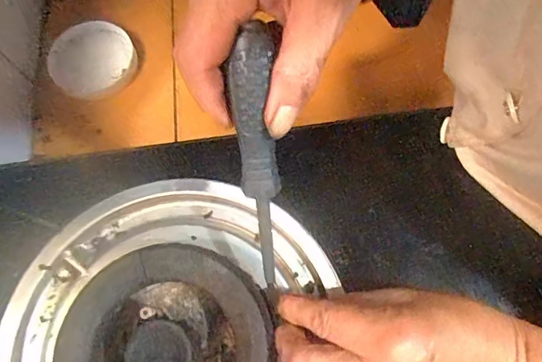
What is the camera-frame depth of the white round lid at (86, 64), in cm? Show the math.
Edges: (46, 60), (138, 60)
Actual size across the line of sight ~ 8.8 cm
Size in pixels = 138 - 46 = 92 px
Focal length ~ 470 px
Distance = focal length * actual size / size in pixels = 470 * 8.8 / 92 = 45.0 cm
